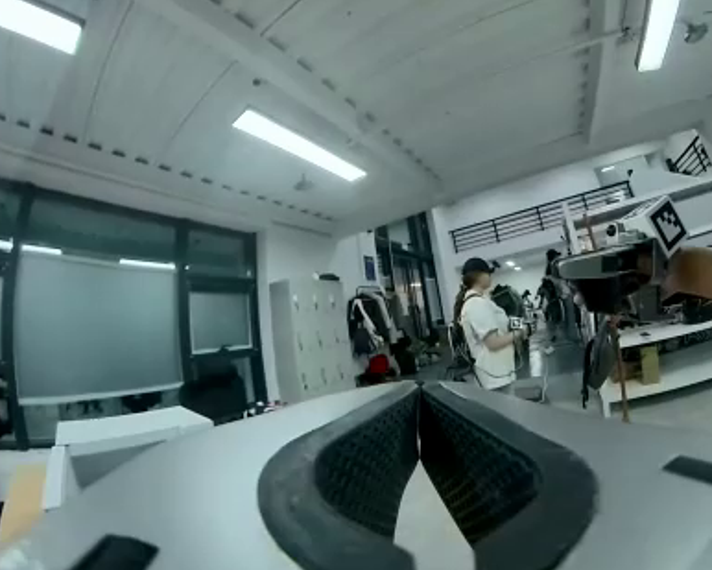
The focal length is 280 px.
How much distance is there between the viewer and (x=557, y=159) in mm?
2405

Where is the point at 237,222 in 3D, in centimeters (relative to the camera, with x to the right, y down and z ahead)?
(-151.0, -75.0, 341.7)

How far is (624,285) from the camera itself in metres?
0.254

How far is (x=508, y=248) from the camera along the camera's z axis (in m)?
5.192

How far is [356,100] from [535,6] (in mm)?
1457

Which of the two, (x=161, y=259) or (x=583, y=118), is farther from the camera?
(x=161, y=259)

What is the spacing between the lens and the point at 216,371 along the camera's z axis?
5.830 feet

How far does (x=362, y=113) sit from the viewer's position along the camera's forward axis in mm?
2055

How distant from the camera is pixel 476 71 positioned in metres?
1.558

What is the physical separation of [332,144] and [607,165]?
8.587m

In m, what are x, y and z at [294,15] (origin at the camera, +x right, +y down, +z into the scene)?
(-0.438, -1.486, 1.166)

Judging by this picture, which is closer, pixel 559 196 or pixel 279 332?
pixel 279 332

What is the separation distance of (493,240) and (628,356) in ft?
12.778

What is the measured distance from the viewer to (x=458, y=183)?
319.1 cm

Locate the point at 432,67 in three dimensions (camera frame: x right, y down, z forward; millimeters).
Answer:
(484, -1546, 1556)

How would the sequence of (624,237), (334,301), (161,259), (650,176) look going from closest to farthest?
1. (624,237)
2. (161,259)
3. (334,301)
4. (650,176)

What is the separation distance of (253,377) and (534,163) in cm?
434.6

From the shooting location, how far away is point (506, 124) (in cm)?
218.7

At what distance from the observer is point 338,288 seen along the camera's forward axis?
3.868 meters

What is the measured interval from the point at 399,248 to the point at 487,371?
4073 millimetres

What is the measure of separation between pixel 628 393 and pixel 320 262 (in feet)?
13.467

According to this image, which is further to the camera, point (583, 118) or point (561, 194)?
point (561, 194)

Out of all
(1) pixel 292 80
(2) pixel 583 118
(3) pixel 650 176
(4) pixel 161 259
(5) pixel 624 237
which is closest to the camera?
(5) pixel 624 237
